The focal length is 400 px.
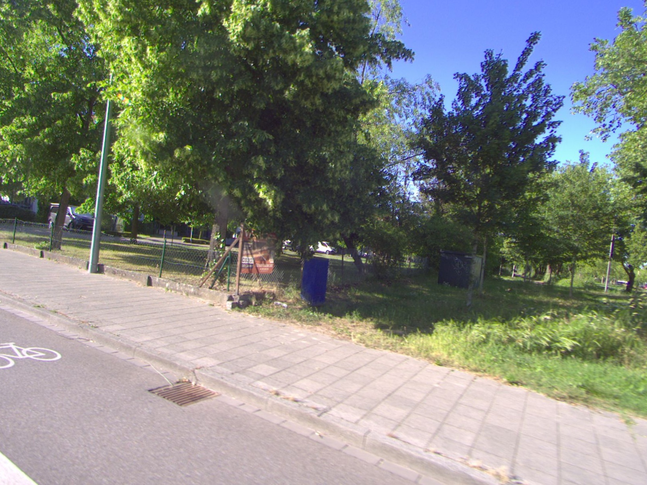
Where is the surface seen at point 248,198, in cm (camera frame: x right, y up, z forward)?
(-137, 76, 723)

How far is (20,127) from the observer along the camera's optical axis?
10.7 m

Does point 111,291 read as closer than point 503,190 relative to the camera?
Yes

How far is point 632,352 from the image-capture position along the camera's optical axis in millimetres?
6461

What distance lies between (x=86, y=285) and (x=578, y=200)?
2135 cm

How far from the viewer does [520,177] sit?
8308 millimetres

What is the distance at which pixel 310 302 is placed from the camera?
847 cm

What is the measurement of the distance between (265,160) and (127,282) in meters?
4.69

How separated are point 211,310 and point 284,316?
1.32m

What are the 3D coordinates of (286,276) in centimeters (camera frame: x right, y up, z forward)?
(-123, -108, 1305)

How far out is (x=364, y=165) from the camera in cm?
915

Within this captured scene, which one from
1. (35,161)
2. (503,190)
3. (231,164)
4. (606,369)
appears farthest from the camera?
(35,161)

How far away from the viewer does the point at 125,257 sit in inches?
523

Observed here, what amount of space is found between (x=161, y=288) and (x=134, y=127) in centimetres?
351

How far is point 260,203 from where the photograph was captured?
7.83 metres

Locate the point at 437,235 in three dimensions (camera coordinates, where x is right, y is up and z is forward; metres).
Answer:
(7.47, 0.43, 26.41)

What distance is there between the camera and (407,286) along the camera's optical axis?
1663 centimetres

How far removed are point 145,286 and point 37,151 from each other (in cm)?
518

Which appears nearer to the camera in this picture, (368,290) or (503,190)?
(503,190)

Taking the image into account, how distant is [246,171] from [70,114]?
7339 mm

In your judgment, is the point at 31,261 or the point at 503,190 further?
the point at 31,261

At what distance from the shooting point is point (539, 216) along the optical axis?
2162cm

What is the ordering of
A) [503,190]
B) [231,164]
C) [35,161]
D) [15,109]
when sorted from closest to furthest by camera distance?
[231,164] → [503,190] → [35,161] → [15,109]
